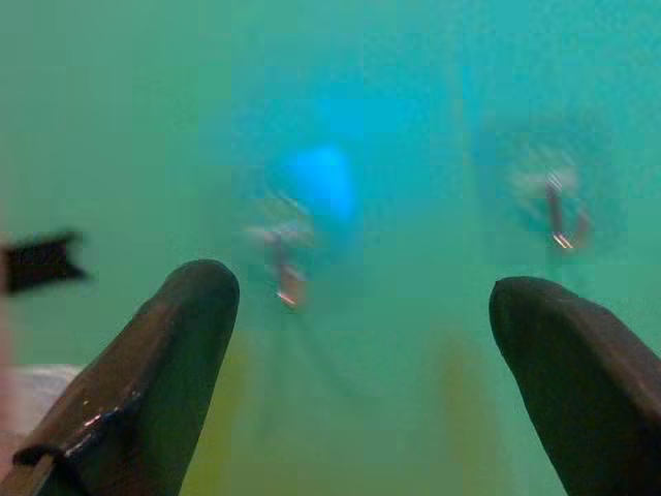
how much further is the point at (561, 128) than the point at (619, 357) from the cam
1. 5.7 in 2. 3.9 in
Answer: 2
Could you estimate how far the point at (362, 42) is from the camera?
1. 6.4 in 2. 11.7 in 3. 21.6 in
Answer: 1
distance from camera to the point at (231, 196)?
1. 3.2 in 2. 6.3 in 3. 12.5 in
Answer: 2
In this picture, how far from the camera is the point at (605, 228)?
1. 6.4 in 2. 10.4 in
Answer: 1
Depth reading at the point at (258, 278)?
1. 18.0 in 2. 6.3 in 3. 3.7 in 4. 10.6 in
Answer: 2
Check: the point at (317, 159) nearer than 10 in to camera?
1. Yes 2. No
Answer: 1
